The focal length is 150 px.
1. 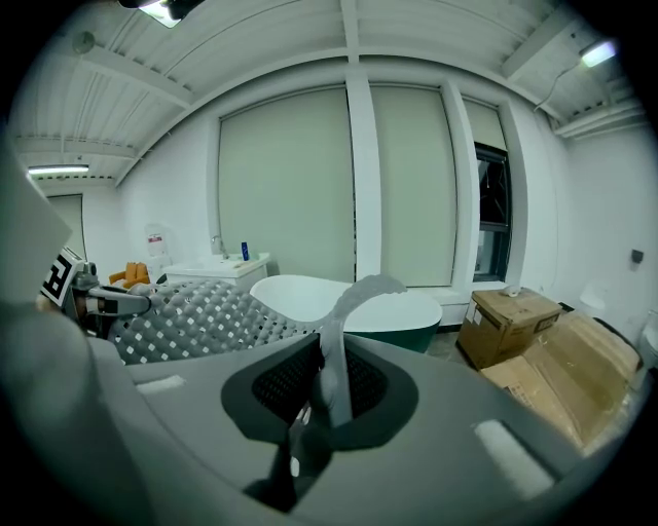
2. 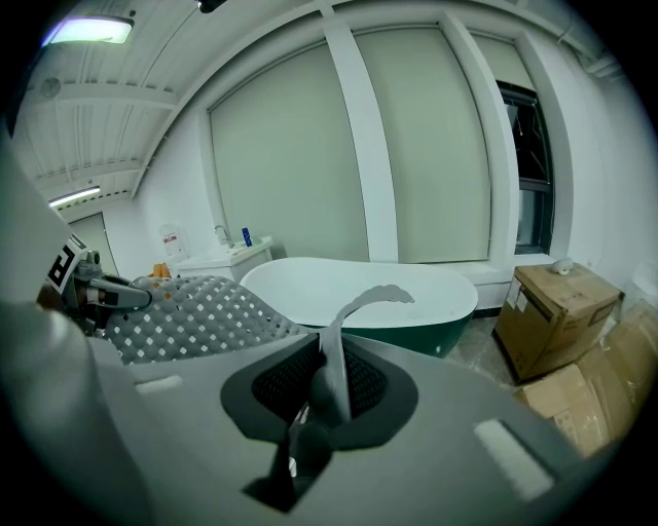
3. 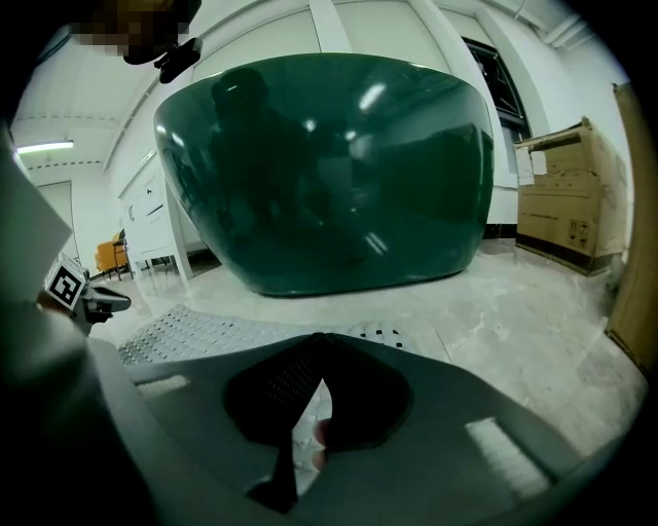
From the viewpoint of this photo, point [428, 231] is 319 mm away.
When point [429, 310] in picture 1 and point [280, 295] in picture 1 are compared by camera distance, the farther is point [280, 295] in picture 1.
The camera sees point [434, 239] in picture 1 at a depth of 1137 mm.
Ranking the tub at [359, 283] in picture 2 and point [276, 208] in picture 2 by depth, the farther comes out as point [276, 208] in picture 2.
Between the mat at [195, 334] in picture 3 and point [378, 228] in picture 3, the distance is 499 mm.
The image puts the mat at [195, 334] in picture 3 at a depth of 291 mm.
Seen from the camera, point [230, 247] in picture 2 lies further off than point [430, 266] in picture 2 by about 407 mm.
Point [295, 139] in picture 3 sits 218 mm from the camera.
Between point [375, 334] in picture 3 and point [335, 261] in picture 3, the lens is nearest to point [375, 334] in picture 3.
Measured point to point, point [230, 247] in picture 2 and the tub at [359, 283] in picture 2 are 1089 mm apart.
